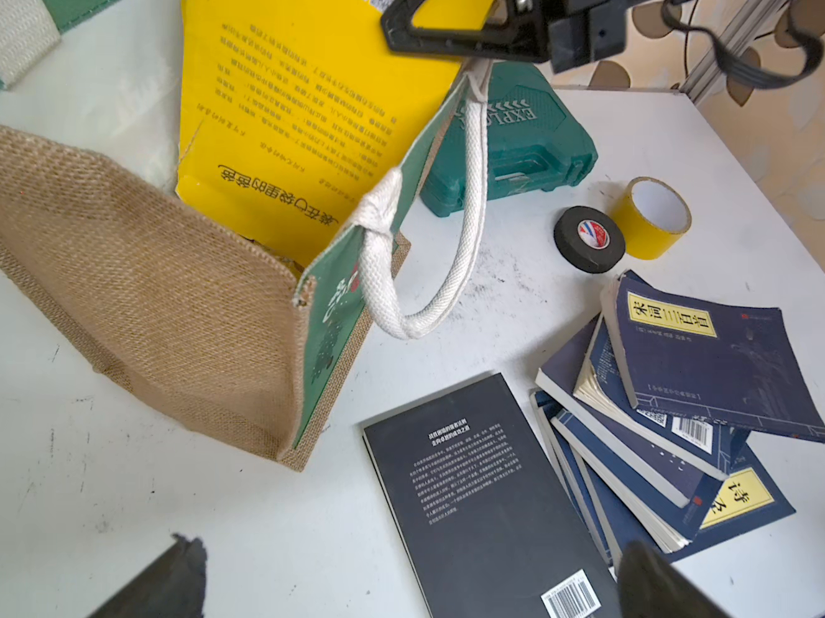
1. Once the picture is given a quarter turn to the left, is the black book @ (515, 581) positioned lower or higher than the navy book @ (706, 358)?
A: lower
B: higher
A: lower
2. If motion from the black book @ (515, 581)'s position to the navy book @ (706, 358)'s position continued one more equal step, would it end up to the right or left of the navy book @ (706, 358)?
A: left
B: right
B: right
